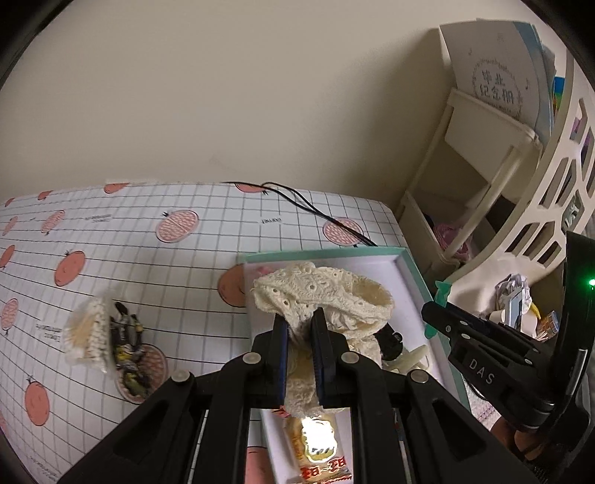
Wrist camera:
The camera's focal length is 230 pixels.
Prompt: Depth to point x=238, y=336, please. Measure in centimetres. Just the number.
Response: 22.5

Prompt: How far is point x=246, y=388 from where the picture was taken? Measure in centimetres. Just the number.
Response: 6.5

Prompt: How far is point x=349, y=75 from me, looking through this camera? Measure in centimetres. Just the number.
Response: 29.5

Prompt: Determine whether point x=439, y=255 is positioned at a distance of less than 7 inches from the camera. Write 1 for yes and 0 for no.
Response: 0

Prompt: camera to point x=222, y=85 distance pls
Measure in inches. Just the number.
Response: 11.7

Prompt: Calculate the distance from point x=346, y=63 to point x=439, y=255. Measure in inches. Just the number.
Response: 14.7

